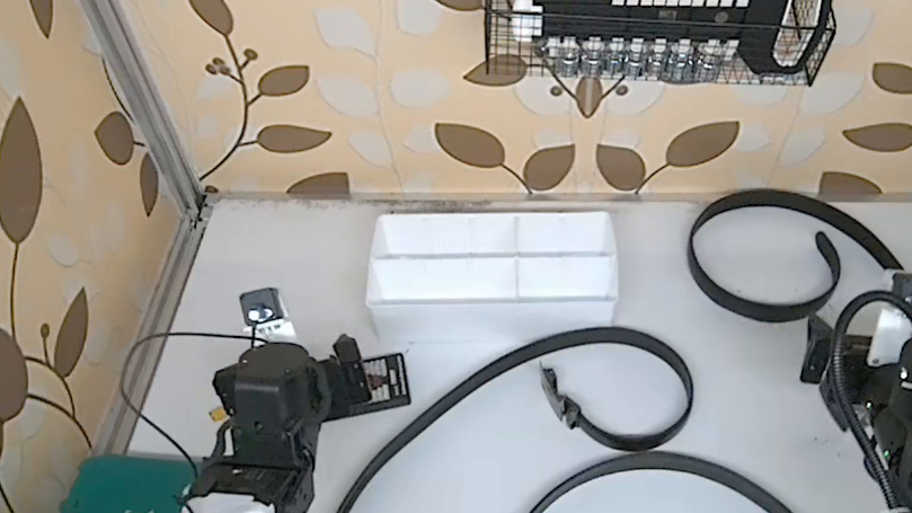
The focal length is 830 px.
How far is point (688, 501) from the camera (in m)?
0.936
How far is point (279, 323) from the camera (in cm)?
76.9
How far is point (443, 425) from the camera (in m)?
0.997
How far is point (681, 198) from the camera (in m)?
1.233
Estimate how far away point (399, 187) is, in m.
1.254
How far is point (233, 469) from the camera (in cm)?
66.4
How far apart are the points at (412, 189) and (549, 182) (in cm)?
20.9
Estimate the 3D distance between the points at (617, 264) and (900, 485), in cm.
46.9
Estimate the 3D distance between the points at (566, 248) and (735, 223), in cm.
25.2
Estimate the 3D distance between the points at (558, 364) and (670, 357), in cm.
14.2
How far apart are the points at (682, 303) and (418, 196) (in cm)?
42.6
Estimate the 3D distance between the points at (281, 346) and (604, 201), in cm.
65.1
